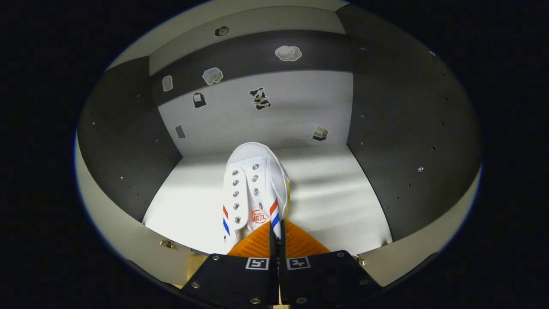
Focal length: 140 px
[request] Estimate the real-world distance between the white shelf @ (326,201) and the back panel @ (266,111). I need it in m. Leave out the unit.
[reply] 0.233
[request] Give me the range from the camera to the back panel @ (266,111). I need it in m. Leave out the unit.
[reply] 0.279
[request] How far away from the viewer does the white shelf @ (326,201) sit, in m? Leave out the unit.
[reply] 0.208
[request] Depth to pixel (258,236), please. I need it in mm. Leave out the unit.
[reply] 102
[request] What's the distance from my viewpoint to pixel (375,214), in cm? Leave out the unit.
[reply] 16.3
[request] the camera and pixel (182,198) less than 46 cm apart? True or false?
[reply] true
